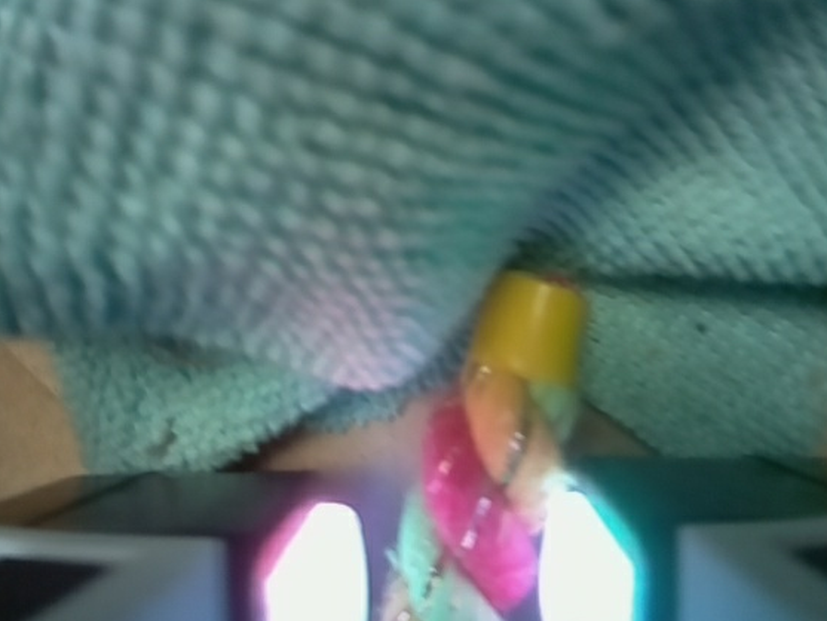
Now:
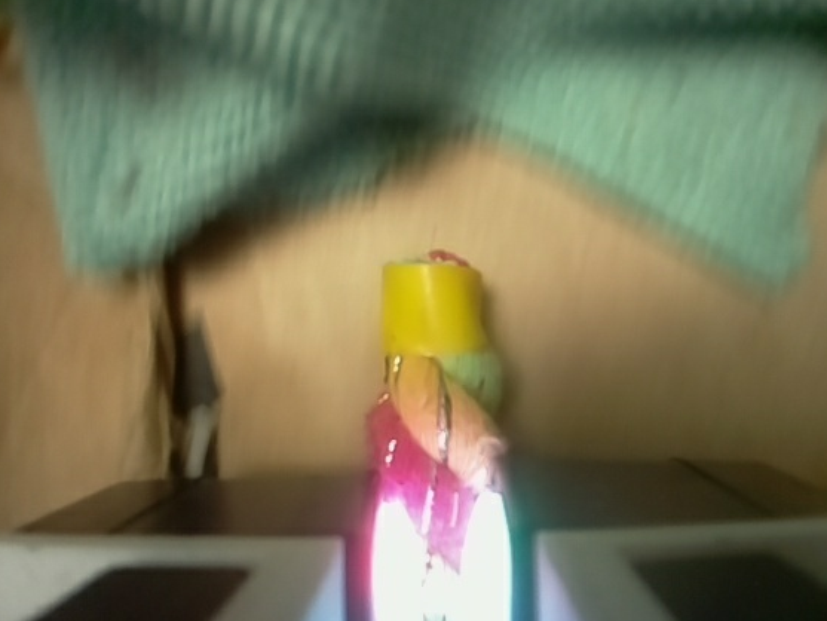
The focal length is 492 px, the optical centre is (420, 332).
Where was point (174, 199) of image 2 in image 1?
[208, 449]
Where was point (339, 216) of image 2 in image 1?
[373, 434]
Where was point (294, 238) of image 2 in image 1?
[327, 452]
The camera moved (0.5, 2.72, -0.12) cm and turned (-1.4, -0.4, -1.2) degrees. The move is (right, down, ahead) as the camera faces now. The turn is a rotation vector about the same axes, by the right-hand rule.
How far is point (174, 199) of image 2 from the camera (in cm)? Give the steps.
Same point in image 1: (208, 449)
Lens distortion: small
With the camera's turn undone = (208, 449) rotated by (1.4, 0.4, 1.2) degrees = (211, 432)
Disparity in y = 432 - 199 = 233 px
Pixels from centre = 432 - 332 = 100 px
Depth = (focal length × move down - pixels from centre × move ahead) / disparity = (492 × 2.72 - 100 × (-0.12)) / 233 = (1338.24 - (-12)) / 233 = 1350.24 / 233 = 5.8 cm
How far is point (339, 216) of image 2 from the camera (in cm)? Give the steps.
Same point in image 1: (373, 434)
Lens distortion: small
With the camera's turn undone = (373, 434) rotated by (1.4, 0.4, 1.2) degrees = (375, 420)
Disparity in y = 420 - 216 = 204 px
Pixels from centre = 420 - 332 = 88 px
Depth = (focal length × move down - pixels from centre × move ahead) / disparity = (492 × 2.72 - 88 × (-0.12)) / 204 = (1338.24 - (-10.56)) / 204 = 1348.8 / 204 = 6.6 cm
